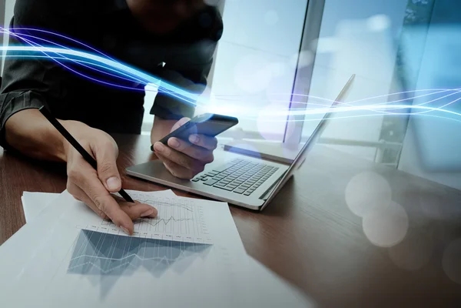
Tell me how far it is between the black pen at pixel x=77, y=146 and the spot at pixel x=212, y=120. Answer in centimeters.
20.6 cm

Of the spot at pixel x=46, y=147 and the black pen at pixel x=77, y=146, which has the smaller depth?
the black pen at pixel x=77, y=146

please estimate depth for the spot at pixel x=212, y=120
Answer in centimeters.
63.9 cm

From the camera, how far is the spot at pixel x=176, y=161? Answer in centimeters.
67.7 cm

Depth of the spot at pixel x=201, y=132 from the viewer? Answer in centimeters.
68.1 cm

